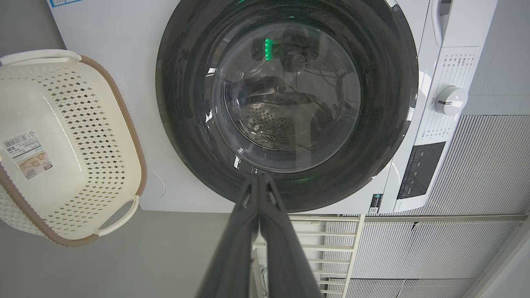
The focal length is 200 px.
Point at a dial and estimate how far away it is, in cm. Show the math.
Position in the image: (451, 99)
Edge pixels: (437, 96), (464, 105)
Span in the image = sqrt((464 - 437)^2 + (105 - 96)^2) = 28 px
True span ≈ 4.9 cm
Distance from the camera = focal length * true span / span in the image = 200 * 4.9 / 28 = 35.0 cm
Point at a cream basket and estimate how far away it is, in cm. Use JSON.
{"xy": [72, 164], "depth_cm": 40.4}
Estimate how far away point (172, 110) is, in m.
0.365
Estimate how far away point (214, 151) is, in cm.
40.7
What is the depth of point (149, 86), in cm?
38.9
